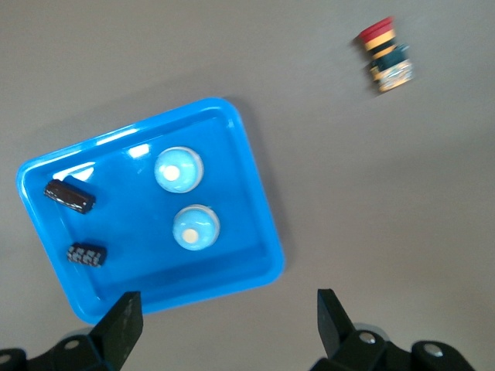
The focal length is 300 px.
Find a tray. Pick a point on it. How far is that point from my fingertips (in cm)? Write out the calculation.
Where the fingertips would meet: pixel (229, 295), depth ≈ 16.4 cm
Tray: pixel (267, 232), depth ≈ 40.0 cm
Forward = object depth - fingertip depth = 40.0 - 16.4 = 23.6 cm
Right of the fingertips ≈ 3.5 cm
Down from the fingertips ≈ 0.1 cm
Straight-line distance = √(forward² + right² + down²) = √(23.6² + 3.5² + 0.1²) = 23.9 cm
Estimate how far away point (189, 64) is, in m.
0.395
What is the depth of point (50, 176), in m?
0.434
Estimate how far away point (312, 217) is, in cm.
42.4
